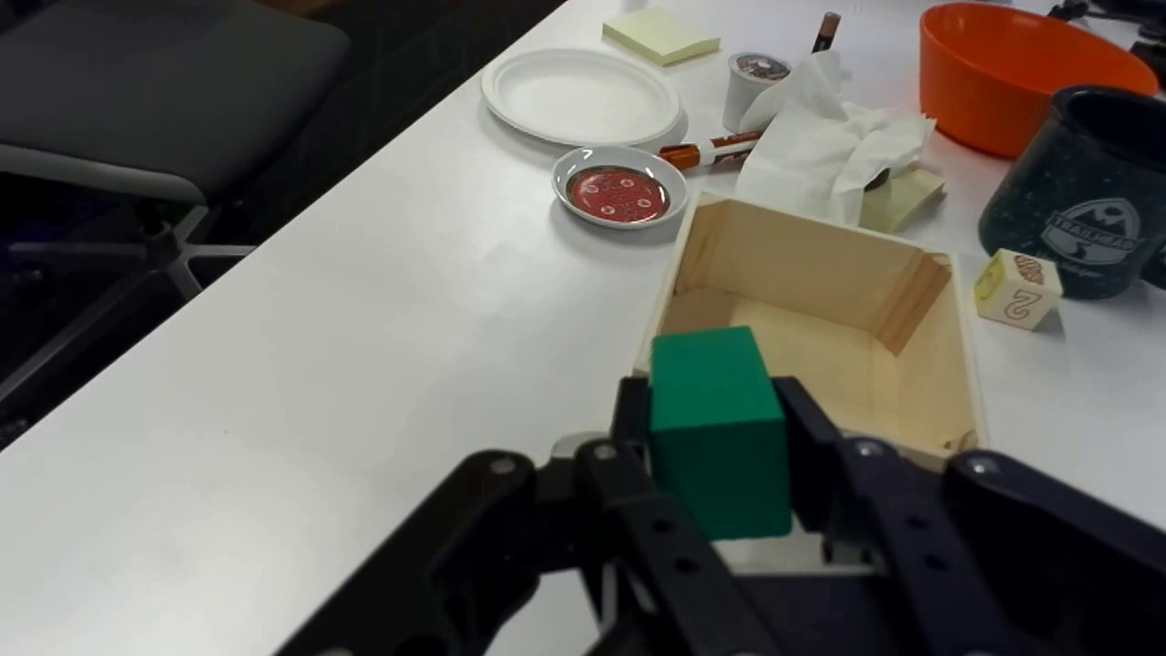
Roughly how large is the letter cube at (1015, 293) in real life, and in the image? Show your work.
Physical size ≈ 4.1 cm
Opposite edges: (1007, 324), (1027, 255)
Size in the image = √((1027 - 1007)² + (324 - 255)²) = 72 px
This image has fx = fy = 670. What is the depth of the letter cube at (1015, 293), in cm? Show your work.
Distance from the camera = focal length × physical size / size in the image = 670 × 4.1 / 72 = 38.2 cm
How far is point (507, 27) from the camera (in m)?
2.389
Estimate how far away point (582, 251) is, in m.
0.392
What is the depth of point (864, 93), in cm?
58.4
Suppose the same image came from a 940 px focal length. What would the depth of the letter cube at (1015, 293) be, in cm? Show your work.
Distance from the camera = focal length × physical size / size in the image = 940 × 4.1 / 72 = 53.5 cm
